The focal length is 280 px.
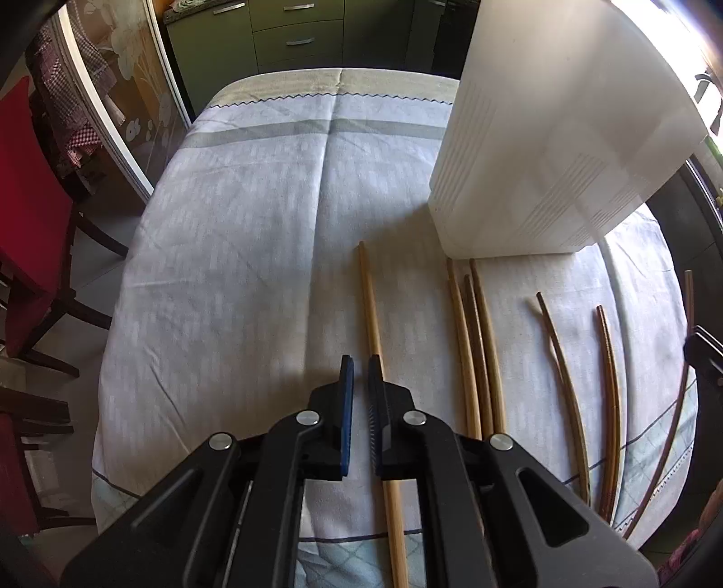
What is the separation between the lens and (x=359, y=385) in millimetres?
131

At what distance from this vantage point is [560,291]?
156 millimetres

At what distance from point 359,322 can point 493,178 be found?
0.093 meters

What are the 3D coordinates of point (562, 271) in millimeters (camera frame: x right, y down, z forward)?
(147, -18, 162)

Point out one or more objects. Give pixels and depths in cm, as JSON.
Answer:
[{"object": "light chopstick", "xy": [371, 298], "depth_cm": 14.6}]

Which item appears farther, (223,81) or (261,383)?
(223,81)

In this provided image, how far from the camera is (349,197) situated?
0.172 m

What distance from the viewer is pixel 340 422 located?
0.079m

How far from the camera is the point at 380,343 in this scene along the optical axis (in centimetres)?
13.6

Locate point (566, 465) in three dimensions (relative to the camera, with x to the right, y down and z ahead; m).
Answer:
(0.130, 0.106, 0.114)

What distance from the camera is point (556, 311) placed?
151 millimetres

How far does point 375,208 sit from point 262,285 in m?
0.084

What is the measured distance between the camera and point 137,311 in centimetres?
13.6

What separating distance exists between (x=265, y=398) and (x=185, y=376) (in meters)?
0.048

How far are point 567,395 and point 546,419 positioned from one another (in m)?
0.022

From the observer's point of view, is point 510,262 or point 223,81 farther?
point 223,81

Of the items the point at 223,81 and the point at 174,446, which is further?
the point at 223,81

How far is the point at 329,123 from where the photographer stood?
0.202 meters
